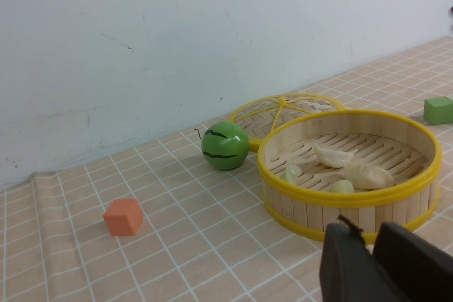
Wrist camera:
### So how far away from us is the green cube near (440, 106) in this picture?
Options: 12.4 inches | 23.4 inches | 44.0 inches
23.4 inches

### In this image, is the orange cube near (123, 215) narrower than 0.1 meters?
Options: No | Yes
Yes

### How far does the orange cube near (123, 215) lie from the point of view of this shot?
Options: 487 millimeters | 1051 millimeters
487 millimeters

